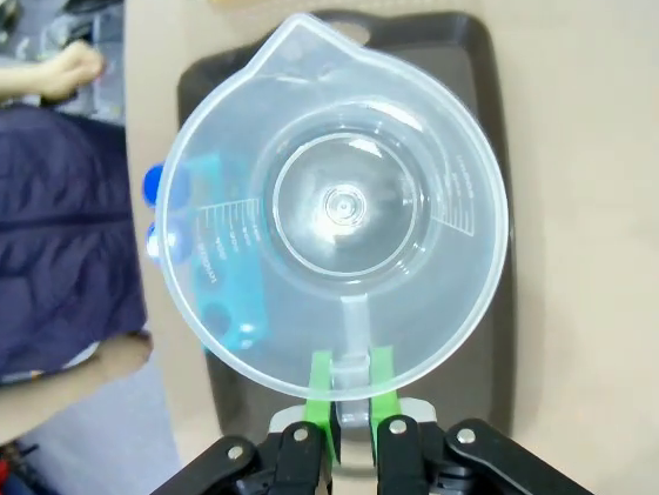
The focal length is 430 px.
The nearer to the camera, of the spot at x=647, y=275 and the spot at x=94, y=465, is the spot at x=647, y=275.
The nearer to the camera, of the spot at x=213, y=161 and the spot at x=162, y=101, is the spot at x=213, y=161.
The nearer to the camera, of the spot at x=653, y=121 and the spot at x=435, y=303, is the spot at x=435, y=303.
